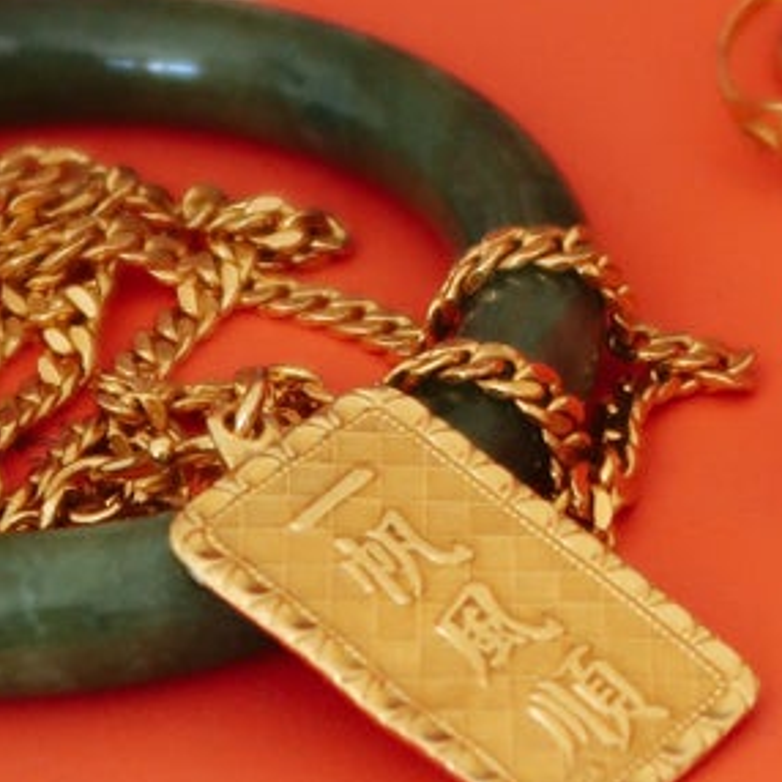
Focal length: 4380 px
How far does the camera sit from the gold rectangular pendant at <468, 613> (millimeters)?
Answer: 268 mm from the camera.
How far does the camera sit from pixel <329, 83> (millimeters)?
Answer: 315 mm from the camera.
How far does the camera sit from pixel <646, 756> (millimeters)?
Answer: 265 mm from the camera.
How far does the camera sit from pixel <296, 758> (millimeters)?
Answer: 270 mm from the camera.
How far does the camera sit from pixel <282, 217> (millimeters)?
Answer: 311 mm from the camera.
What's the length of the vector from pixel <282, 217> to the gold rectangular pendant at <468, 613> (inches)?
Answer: About 2.1 in apart.
